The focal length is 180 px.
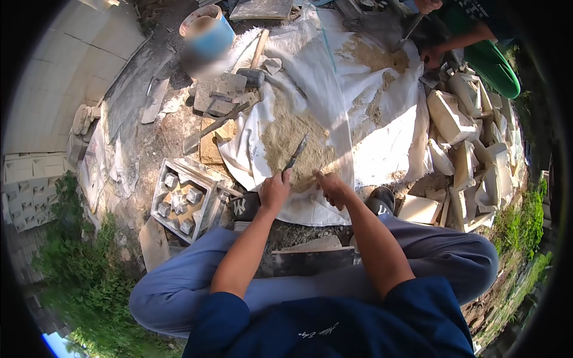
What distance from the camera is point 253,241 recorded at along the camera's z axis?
1.410 feet

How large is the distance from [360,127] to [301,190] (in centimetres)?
30.8

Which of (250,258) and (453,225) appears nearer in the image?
(250,258)

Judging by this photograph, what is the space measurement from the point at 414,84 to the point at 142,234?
1394 mm

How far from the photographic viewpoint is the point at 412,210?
569mm

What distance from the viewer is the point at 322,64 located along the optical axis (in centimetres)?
55.9

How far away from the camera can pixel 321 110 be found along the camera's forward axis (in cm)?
58.4

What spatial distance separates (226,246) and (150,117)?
724 mm

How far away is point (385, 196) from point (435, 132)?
339 mm

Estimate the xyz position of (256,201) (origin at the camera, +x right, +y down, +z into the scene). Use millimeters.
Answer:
(-90, 55, 625)

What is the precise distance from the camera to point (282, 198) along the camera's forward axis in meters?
0.523

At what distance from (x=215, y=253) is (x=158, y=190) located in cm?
33.5

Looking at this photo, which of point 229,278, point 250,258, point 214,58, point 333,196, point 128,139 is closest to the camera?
point 229,278

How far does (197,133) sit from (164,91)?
340 millimetres

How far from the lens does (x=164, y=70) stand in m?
0.670

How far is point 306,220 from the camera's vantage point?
596mm

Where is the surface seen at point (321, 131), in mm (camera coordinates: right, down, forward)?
(134, -188, 609)

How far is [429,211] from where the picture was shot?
1.812 feet

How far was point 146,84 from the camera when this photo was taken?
27.26 inches

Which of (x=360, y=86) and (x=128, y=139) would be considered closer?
(x=360, y=86)

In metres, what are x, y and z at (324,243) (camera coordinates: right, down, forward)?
(0.136, 0.190, 0.574)

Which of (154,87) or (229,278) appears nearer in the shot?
(229,278)

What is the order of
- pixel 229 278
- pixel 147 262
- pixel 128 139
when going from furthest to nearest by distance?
pixel 128 139, pixel 147 262, pixel 229 278
